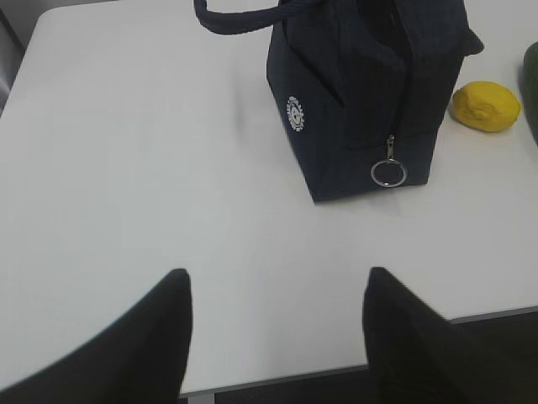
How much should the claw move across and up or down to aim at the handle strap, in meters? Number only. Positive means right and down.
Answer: (-0.043, -0.076)
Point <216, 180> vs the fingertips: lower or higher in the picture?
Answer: higher
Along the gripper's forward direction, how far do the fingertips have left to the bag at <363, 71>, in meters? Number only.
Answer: 0.214
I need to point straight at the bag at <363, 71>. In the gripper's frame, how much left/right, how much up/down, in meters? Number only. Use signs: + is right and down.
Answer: (0.066, -0.043)
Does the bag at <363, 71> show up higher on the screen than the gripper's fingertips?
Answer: yes
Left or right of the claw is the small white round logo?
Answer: right
